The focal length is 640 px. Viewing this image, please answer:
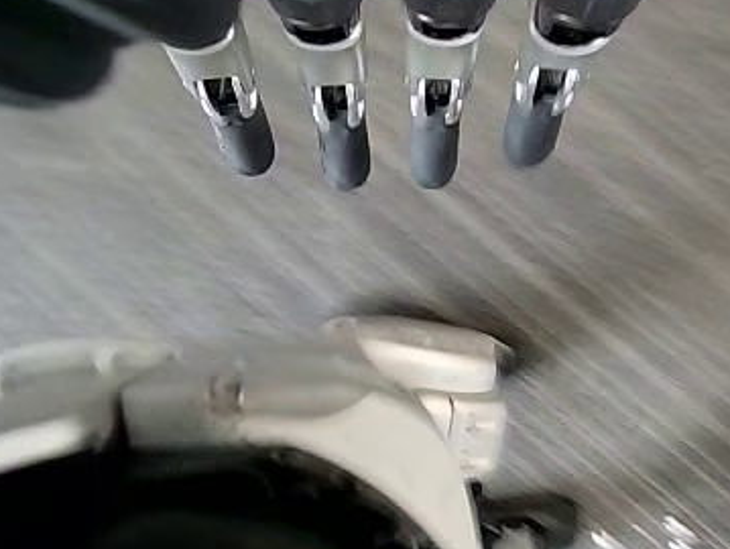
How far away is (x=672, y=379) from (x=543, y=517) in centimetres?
19.2

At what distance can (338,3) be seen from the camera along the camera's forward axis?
0.123 meters

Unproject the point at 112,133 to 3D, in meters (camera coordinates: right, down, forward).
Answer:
(-0.269, -0.150, 0.692)

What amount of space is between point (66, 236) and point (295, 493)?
0.637 meters

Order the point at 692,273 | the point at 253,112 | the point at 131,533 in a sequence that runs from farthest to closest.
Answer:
1. the point at 692,273
2. the point at 253,112
3. the point at 131,533

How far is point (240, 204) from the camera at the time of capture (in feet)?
2.259

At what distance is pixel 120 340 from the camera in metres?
0.705

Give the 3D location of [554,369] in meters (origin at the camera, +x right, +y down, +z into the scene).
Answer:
(0.194, 0.098, 0.661)

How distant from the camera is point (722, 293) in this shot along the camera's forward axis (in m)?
0.654

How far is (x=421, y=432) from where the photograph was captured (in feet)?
0.716

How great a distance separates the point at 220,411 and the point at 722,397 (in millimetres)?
643

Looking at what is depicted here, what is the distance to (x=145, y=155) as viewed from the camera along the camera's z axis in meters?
0.690

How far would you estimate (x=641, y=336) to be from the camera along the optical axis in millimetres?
657

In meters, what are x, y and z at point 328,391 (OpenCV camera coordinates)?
(-0.010, 0.033, 0.182)

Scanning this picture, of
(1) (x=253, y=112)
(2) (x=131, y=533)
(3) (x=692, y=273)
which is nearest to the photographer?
(2) (x=131, y=533)

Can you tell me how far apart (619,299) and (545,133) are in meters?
0.530

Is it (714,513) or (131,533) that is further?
(714,513)

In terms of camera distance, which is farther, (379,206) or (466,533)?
(379,206)

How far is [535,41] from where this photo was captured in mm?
147

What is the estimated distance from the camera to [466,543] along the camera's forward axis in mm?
183

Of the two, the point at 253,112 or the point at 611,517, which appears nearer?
the point at 253,112

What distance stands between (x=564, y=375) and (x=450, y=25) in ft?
1.894

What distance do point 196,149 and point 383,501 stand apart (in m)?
0.593
